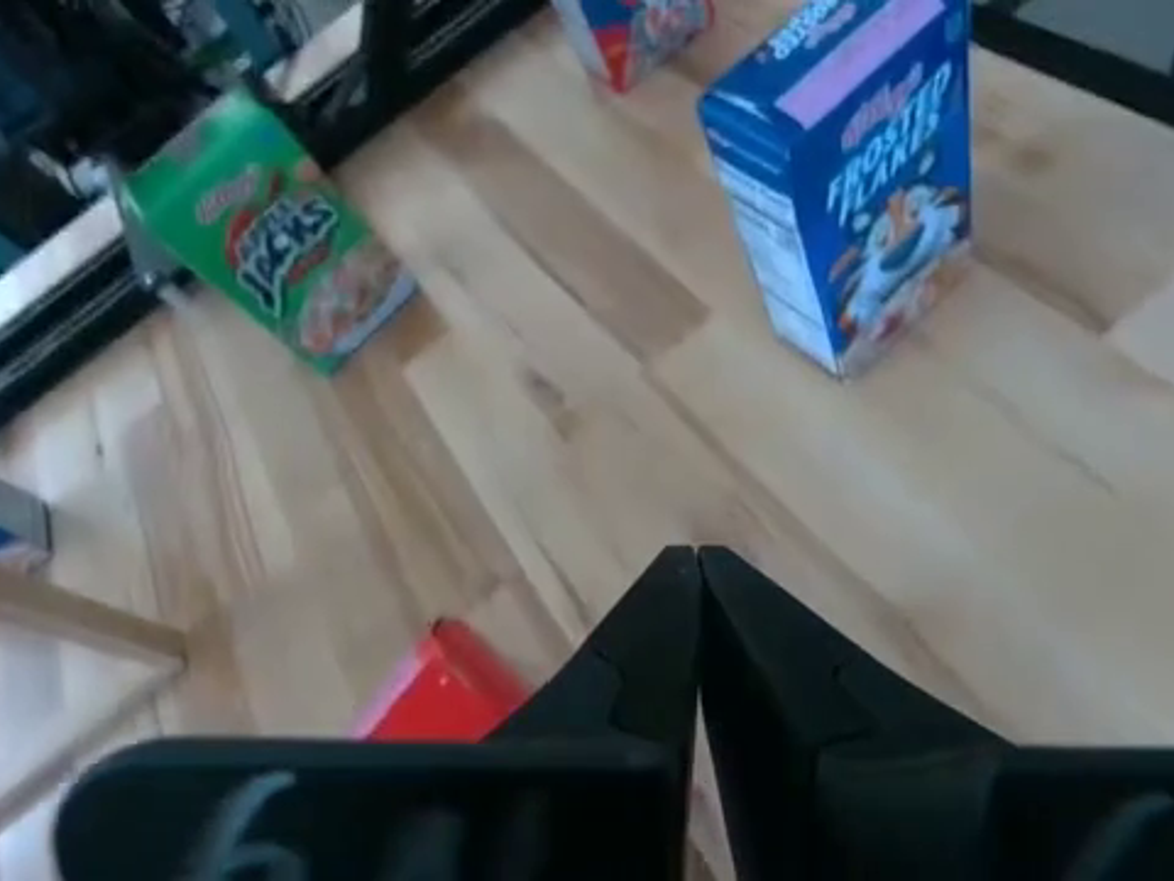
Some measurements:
Q1. Let's figure out how wide the green cereal box at x=238, y=209 is.
A. 0.101 metres B. 0.071 metres
A1. B. 0.071 metres

